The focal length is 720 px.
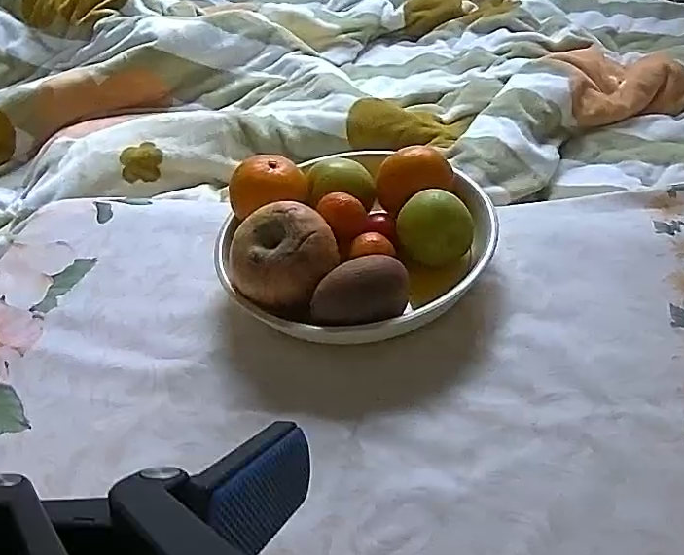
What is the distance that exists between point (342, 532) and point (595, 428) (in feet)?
0.508

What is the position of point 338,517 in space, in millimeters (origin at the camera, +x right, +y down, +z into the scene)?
(-6, 128, 377)

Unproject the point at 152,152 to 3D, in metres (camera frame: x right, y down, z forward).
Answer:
(-0.269, -0.169, 0.980)

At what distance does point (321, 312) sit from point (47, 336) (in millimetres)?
226

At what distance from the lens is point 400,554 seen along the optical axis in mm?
354

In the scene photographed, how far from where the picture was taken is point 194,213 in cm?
60.6

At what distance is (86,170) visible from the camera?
0.973 m

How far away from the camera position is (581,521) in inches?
13.74

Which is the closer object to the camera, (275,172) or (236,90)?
(275,172)

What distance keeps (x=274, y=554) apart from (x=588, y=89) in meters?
0.828

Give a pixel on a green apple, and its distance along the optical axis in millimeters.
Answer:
(435, 225), 481 millimeters

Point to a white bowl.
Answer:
(457, 284)

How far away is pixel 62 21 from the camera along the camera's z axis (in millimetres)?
1203

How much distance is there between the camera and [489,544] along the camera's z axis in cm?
34.9

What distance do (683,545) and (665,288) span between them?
0.200m

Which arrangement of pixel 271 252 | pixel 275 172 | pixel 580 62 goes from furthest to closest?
pixel 580 62 > pixel 275 172 > pixel 271 252

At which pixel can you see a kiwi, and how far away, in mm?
[360, 289], 438 mm

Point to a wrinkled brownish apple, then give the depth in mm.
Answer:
(282, 255), 446 mm

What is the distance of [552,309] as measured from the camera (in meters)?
0.466

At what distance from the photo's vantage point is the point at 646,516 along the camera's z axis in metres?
0.342

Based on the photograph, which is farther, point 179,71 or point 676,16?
point 676,16
